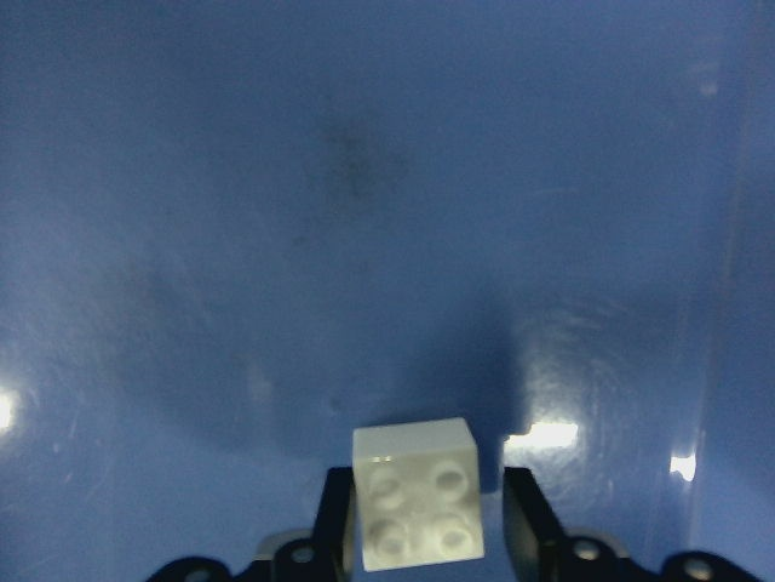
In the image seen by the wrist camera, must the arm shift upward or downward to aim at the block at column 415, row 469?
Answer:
Up
